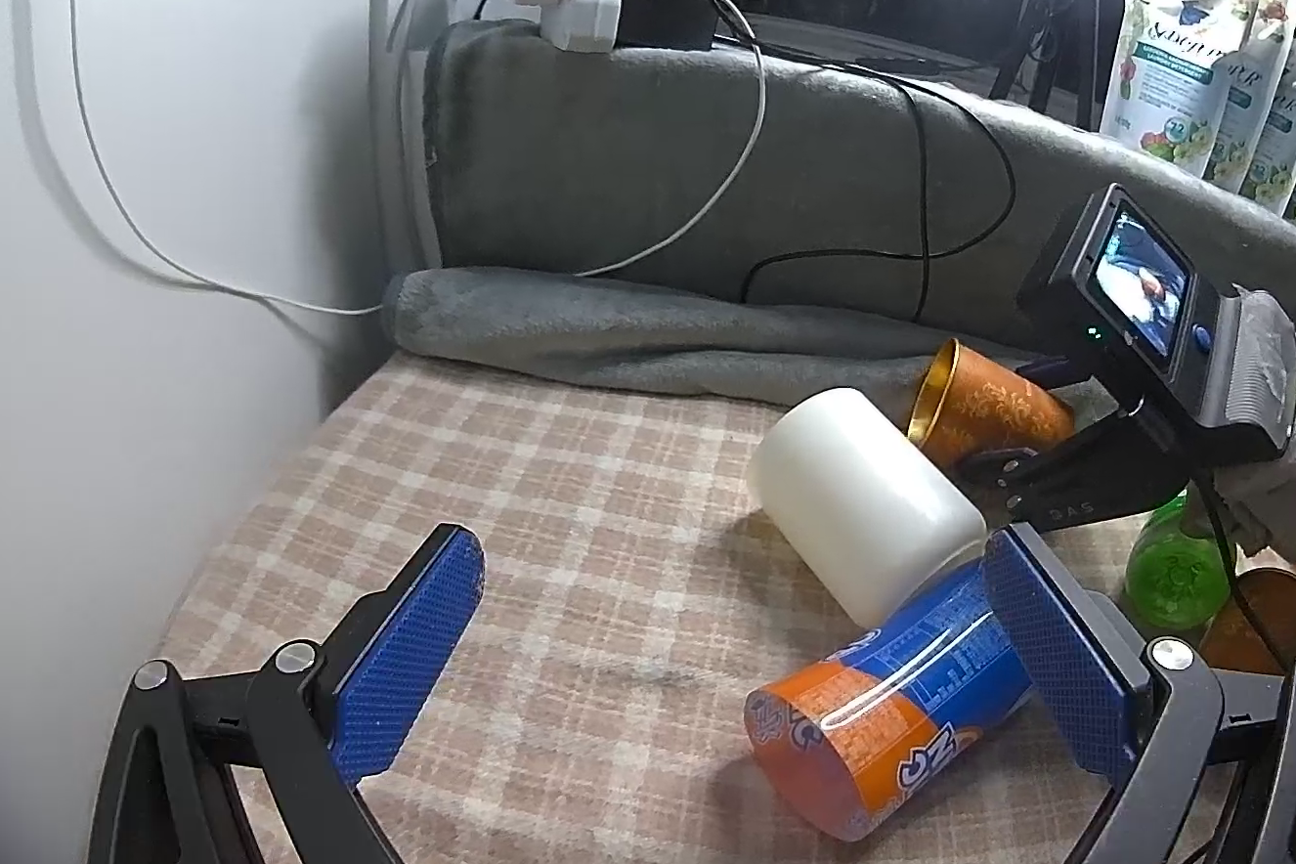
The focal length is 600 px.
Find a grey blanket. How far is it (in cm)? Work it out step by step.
Position in the image: (596, 333)
Edge pixels: (657, 392), (670, 289)
Span in the image = √((670 − 657)² + (392 − 289)²) = 104 px
Actual span ≈ 6.2 cm
Distance from the camera = focal length × actual span / span in the image = 600 × 6.2 / 104 = 35.8 cm
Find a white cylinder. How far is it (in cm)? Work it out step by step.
Position in the image: (851, 492)
Edge pixels: (799, 553), (921, 452)
Span in the image = √((921 − 799)² + (553 − 452)²) = 158 px
Actual span ≈ 6.6 cm
Distance from the camera = focal length × actual span / span in the image = 600 × 6.6 / 158 = 25.1 cm
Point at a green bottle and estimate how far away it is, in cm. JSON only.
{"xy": [1177, 584], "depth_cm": 22.8}
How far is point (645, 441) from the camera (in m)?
0.32
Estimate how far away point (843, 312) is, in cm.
37.1
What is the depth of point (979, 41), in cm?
94.9
